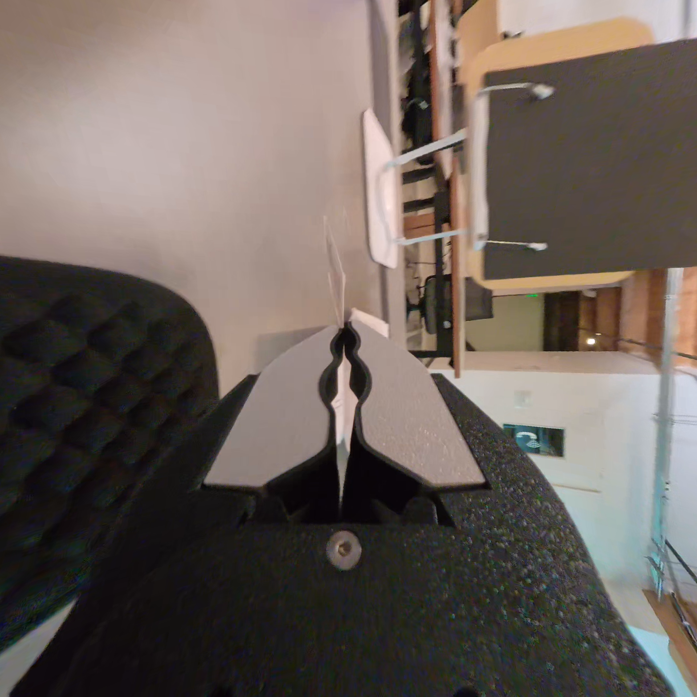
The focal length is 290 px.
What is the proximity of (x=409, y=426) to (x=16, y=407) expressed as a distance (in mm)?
123

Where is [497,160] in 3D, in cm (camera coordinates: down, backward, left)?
(-26.8, -41.7, -21.2)

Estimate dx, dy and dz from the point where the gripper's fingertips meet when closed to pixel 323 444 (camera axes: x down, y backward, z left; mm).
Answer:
(33, 72, 5)

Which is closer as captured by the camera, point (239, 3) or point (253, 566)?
point (253, 566)

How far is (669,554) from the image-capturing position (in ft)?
12.416

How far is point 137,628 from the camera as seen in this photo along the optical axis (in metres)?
0.041

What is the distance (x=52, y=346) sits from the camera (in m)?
0.102

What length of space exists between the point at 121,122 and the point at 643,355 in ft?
21.876

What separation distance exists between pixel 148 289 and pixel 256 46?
0.740 ft

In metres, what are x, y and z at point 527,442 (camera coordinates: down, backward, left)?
(1.392, -4.320, -2.647)

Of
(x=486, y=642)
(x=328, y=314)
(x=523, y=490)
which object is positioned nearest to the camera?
(x=486, y=642)

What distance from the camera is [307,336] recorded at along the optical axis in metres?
0.290

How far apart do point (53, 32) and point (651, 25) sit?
585.7cm

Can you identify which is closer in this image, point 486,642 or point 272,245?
point 486,642

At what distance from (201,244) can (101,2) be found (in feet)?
0.349

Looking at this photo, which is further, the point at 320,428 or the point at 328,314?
the point at 328,314

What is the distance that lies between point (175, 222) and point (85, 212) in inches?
1.71

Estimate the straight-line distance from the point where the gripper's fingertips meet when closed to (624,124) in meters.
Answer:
0.531

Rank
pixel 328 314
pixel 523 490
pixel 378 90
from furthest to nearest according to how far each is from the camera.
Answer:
pixel 378 90 > pixel 328 314 > pixel 523 490

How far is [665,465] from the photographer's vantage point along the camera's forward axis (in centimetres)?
350.1

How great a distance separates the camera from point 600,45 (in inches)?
15.16

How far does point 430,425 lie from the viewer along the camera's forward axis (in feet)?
0.254

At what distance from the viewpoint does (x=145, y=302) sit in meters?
0.132

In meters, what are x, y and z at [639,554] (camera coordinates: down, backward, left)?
(2.791, -3.968, -3.954)

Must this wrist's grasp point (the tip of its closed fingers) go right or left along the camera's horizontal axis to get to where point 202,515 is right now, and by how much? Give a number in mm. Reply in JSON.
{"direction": "left", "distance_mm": 28}

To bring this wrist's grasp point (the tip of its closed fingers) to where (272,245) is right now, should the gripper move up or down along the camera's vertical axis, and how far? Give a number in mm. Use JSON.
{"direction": "up", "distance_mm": 76}

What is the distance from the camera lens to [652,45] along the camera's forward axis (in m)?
0.377
